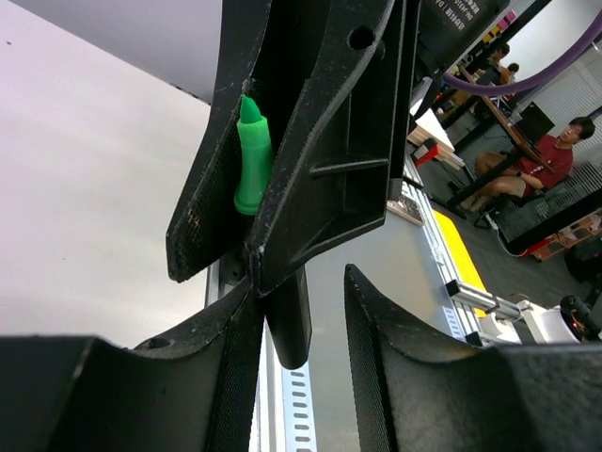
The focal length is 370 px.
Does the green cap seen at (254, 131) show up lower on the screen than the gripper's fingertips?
No.

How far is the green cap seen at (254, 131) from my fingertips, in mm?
About 66 millimetres straight-line.

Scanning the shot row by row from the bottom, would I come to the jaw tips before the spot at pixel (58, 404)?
No.

